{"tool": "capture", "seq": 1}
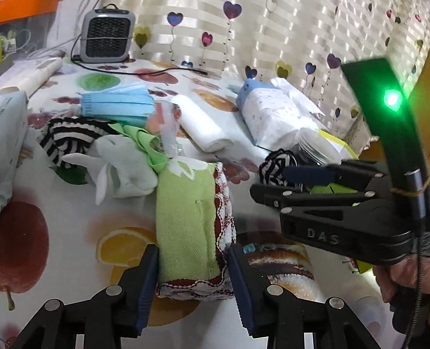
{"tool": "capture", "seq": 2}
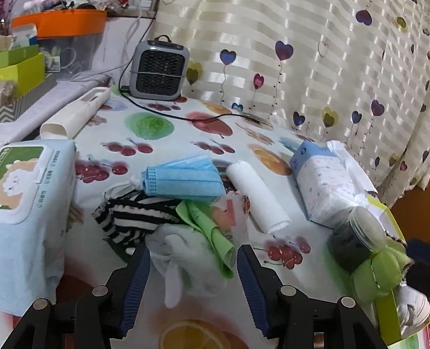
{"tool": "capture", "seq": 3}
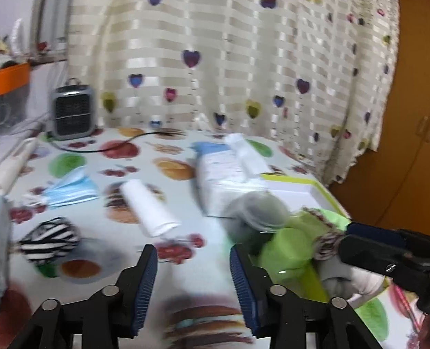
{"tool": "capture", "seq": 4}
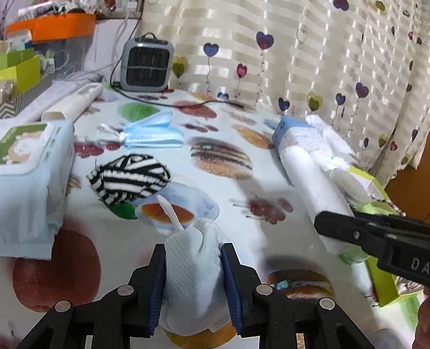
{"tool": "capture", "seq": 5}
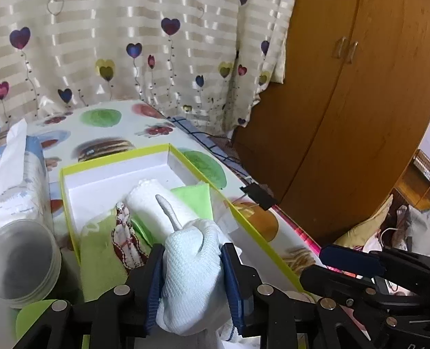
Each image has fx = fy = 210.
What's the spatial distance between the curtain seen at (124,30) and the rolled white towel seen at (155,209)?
543 millimetres
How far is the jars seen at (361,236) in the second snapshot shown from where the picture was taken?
198 millimetres
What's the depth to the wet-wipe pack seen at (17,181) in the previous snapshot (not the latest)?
101 millimetres
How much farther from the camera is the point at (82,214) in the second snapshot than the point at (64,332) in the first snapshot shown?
127 millimetres
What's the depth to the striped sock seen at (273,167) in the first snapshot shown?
230 millimetres
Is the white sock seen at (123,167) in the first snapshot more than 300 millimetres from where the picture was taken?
Nope
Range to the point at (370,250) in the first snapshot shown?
79 millimetres
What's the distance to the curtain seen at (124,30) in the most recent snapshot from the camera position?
439 millimetres
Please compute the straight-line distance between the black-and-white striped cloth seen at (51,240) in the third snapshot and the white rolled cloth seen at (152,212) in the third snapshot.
133 millimetres
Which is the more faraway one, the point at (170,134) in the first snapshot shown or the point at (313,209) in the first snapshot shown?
The point at (170,134) in the first snapshot shown
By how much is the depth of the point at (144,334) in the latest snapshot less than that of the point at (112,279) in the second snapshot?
20 millimetres
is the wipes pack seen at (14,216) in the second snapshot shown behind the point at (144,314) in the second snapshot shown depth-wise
Nope
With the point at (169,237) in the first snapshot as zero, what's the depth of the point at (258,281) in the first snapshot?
-30 millimetres
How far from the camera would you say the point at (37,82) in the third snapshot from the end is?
482 millimetres
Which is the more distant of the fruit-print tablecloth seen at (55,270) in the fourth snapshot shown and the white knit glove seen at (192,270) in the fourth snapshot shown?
The fruit-print tablecloth
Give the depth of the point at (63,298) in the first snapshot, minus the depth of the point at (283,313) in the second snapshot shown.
26 millimetres
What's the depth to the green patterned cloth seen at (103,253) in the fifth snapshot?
117 millimetres
